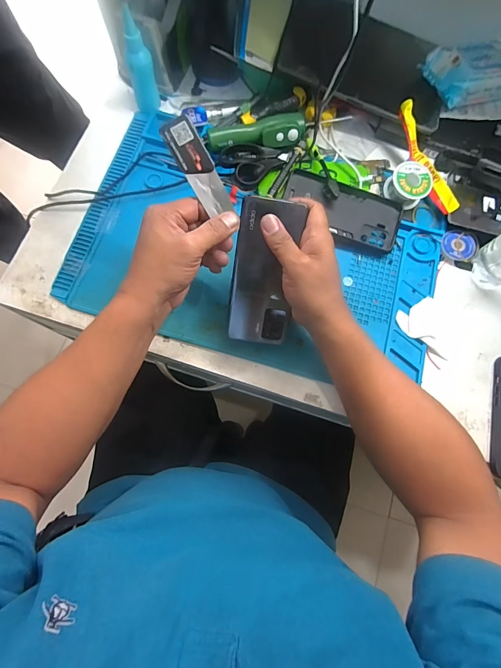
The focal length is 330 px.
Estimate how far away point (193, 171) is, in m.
0.334
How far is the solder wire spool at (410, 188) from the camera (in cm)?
44.8
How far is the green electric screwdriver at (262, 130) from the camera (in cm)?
45.7
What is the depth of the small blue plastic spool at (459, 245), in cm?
45.1
